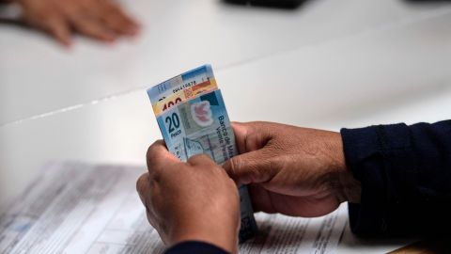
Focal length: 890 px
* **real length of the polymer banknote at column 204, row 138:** 14.2 centimeters
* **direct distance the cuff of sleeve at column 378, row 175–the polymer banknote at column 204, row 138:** 14.4 centimeters
